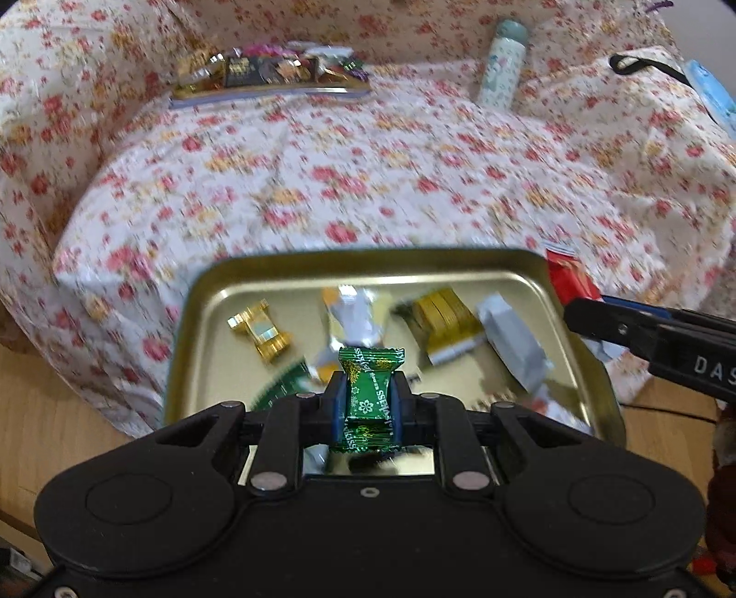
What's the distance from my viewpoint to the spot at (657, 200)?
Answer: It's 0.332 meters away.
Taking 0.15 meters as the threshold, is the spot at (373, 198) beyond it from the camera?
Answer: yes
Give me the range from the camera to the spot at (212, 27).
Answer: Close to 0.422 meters.
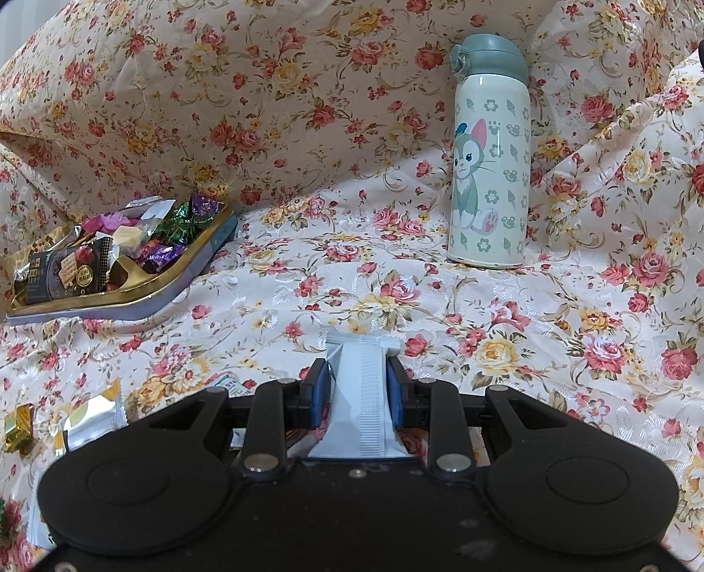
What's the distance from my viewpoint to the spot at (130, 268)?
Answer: It's 0.217 meters away.
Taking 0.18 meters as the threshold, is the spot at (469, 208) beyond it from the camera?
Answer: yes
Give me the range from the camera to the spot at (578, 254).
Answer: Close to 0.226 meters.
